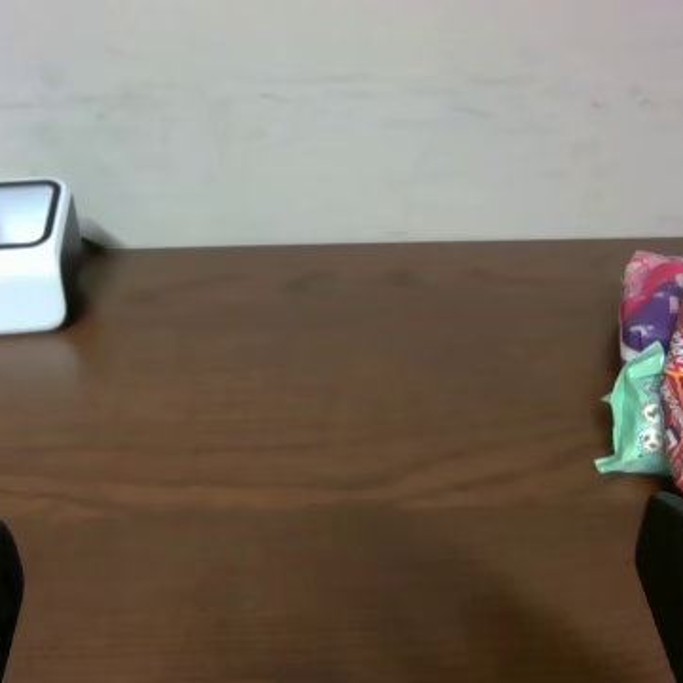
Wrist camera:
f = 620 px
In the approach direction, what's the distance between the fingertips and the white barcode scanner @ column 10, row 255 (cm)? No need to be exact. Approx. 36 centimeters.
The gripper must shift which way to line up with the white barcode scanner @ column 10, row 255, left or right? Left.
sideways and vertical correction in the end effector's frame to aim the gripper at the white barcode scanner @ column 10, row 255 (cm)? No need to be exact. Left 22 centimeters; down 6 centimeters.
